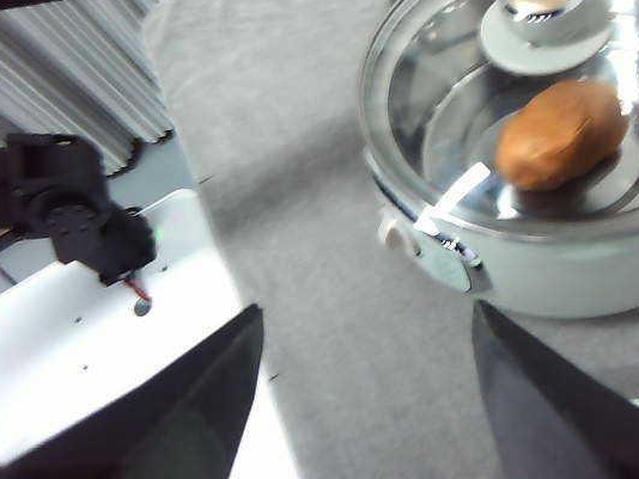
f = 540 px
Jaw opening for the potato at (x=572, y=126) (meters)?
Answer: 0.059 meters
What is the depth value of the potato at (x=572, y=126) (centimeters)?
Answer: That's 33.7 centimeters.
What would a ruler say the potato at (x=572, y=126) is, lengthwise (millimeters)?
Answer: Looks like 85 millimeters.
